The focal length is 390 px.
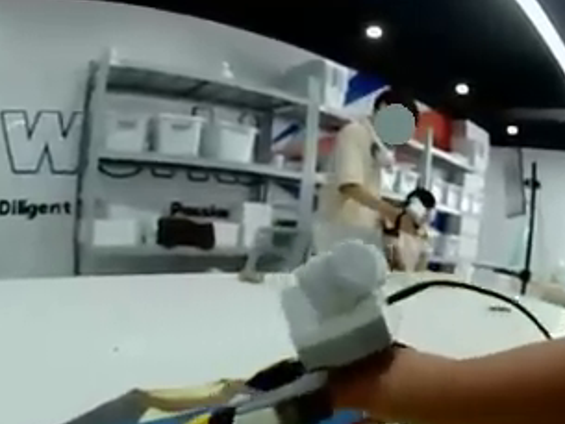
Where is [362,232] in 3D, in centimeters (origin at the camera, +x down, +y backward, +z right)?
(8.4, -180.1, 36.9)

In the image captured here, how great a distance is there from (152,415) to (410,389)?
11.25 inches

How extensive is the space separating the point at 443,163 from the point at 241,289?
13.216ft

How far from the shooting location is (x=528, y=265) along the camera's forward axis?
196.9cm

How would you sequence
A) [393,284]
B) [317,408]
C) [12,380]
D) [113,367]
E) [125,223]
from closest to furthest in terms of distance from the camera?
[317,408]
[12,380]
[113,367]
[393,284]
[125,223]

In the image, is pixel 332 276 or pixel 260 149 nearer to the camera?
pixel 332 276

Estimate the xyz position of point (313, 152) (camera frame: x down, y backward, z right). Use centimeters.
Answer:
(-43.8, -286.2, 23.4)

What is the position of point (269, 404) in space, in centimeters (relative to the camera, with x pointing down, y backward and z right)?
(12.2, -22.9, -0.6)

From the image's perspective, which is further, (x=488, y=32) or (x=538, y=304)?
(x=488, y=32)

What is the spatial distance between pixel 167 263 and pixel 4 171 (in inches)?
53.49

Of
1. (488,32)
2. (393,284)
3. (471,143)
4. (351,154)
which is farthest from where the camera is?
(471,143)

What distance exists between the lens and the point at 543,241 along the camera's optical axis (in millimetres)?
4879

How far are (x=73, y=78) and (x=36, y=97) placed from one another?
295mm

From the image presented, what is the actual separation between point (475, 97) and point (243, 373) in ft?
17.889

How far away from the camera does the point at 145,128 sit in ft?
7.315

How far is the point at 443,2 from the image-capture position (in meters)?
2.955

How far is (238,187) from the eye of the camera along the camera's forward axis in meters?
3.275

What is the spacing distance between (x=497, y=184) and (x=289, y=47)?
357.0 cm

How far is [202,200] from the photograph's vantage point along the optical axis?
10.096ft

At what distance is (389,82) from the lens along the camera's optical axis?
4.477m

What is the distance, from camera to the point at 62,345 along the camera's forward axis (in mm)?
518

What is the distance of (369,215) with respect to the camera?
1.870 meters

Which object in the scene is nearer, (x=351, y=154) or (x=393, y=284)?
(x=393, y=284)
